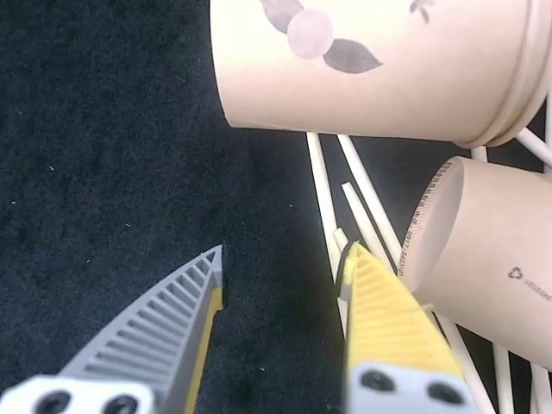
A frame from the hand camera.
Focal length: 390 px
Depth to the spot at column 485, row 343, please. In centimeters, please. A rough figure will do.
16 cm
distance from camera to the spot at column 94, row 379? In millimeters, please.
76 mm
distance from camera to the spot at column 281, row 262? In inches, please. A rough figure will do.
7 in
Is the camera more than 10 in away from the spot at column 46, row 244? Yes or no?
no
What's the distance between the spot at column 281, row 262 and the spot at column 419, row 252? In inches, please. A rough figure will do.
2 in
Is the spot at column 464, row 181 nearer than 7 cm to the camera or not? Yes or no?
no
